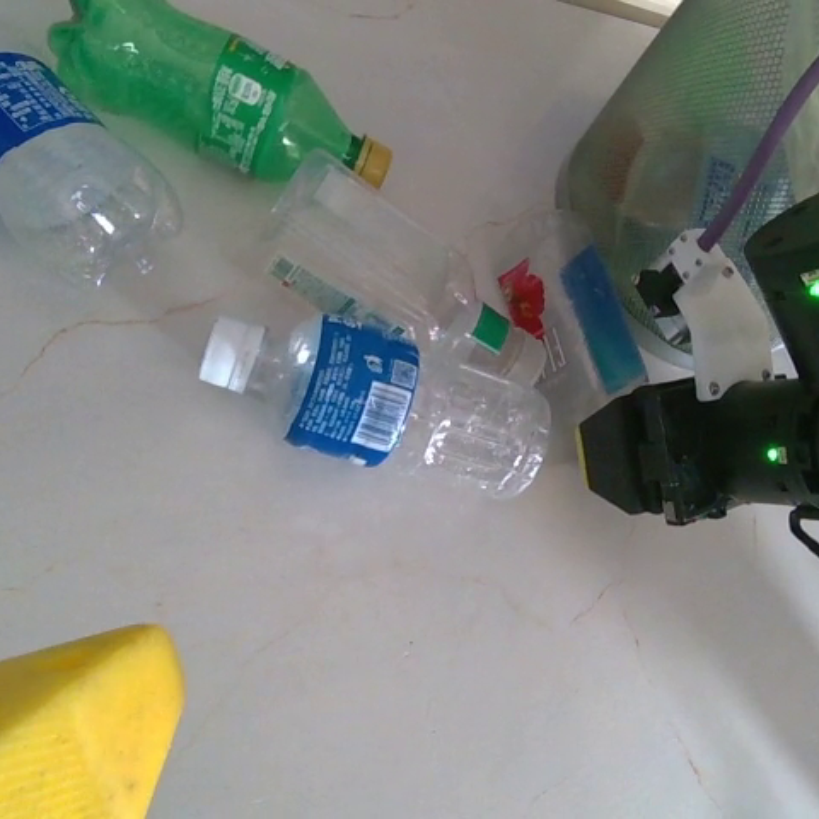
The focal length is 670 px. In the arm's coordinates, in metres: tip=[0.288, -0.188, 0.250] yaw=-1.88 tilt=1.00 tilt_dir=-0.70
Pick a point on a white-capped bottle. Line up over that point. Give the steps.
White-capped bottle: pixel (383, 403)
Going straight down, the gripper lands at: (233, 706)
Gap right in the image ≈ 0.035 m
Gap up in the image ≈ 0.121 m
Image right, in the arm's axes = (cos(yaw), sin(yaw)) = (cos(-1.88), sin(-1.88)) = (-0.304, -0.953)
Image up, in the arm's axes = (-sin(yaw), cos(yaw)) = (0.953, -0.304)
Move = gap right × image right + gap up × image up = 0.035 × (-0.304, -0.953) + 0.121 × (0.953, -0.304) = (0.105, -0.070) m
Goal = tip + move = (0.288, -0.188) + (0.105, -0.070) = (0.393, -0.258) m
Distance to move = √(0.105² + (-0.070)²) = 0.126 m
Lined up before the move (within 0.02 m)? 0.126 ≥ 0.02, so no
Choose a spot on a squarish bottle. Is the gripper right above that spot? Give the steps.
Squarish bottle: pixel (365, 258)
Going straight down, the gripper lands at: (233, 706)
Gap right in the image ≈ 0.022 m
Gap up in the image ≈ 0.199 m
Image right, in the arm's axes = (cos(yaw), sin(yaw)) = (cos(-1.88), sin(-1.88)) = (-0.304, -0.953)
Image up, in the arm's axes = (-sin(yaw), cos(yaw)) = (0.953, -0.304)
Move = gap right × image right + gap up × image up = 0.022 × (-0.304, -0.953) + 0.199 × (0.953, -0.304) = (0.183, -0.081) m
Goal = tip + move = (0.288, -0.188) + (0.183, -0.081) = (0.471, -0.269) m
Distance to move = √(0.183² + (-0.081)²) = 0.200 m
Lined up (within 0.02 m)? 0.200 ≥ 0.02, so no
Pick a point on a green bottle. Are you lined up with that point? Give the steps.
Green bottle: pixel (212, 86)
Going straight down, the gripper lands at: (233, 706)
Gap right in the image ≈ -0.061 m
Gap up in the image ≈ 0.264 m
Image right, in the arm's axes = (cos(yaw), sin(yaw)) = (cos(-1.88), sin(-1.88)) = (-0.304, -0.953)
Image up, in the arm's axes = (-sin(yaw), cos(yaw)) = (0.953, -0.304)
Move = gap right × image right + gap up × image up = -0.061 × (-0.304, -0.953) + 0.264 × (0.953, -0.304) = (0.270, -0.022) m
Goal = tip + move = (0.288, -0.188) + (0.270, -0.022) = (0.558, -0.210) m
Distance to move = √(0.270² + (-0.022)²) = 0.271 m
Lined up (within 0.02 m)? 0.271 ≥ 0.02, so no
